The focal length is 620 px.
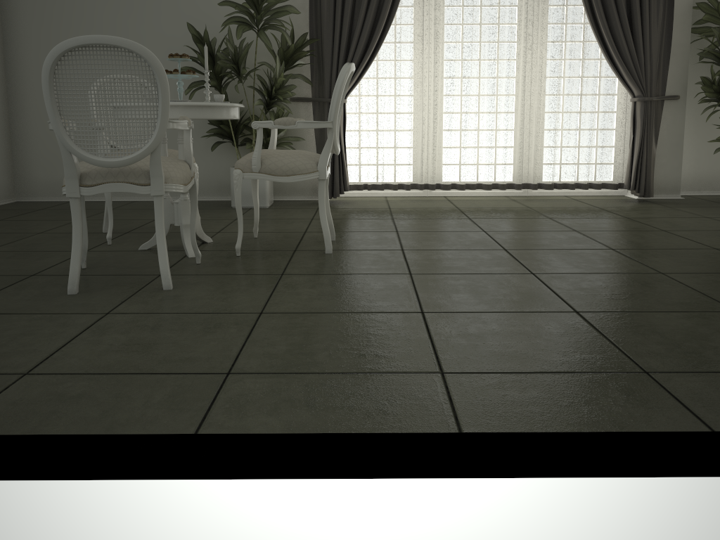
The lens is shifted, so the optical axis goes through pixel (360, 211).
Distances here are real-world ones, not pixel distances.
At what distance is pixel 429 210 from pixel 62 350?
11.8 ft

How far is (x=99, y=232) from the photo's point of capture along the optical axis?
4.19m

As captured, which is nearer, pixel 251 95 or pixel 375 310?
pixel 375 310

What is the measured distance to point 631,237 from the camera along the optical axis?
3.92m

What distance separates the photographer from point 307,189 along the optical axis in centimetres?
597

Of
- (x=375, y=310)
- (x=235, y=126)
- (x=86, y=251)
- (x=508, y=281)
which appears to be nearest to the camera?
(x=375, y=310)

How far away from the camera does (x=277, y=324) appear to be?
87.7 inches

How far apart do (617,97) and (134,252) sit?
177 inches

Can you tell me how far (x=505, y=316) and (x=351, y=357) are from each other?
0.70 meters

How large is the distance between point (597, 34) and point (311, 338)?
458 centimetres

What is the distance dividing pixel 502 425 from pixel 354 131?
14.9ft

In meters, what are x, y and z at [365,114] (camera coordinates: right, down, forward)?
(0.05, -0.91, 5.86)

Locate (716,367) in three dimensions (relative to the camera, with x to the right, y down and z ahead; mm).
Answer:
(1043, 456, 1815)

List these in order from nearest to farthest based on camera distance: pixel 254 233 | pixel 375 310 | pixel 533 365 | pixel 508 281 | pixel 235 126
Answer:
pixel 533 365, pixel 375 310, pixel 508 281, pixel 254 233, pixel 235 126

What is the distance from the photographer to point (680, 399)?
1607 millimetres

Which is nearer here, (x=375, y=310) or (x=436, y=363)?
(x=436, y=363)

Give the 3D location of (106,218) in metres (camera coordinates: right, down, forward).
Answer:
(-1.70, 0.05, 4.17)

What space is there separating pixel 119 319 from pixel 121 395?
703mm

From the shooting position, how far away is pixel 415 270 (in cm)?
305

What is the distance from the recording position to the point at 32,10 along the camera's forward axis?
18.9 feet

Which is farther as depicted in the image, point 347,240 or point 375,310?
point 347,240

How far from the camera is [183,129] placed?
2742 millimetres

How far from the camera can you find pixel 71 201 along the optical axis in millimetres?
2621
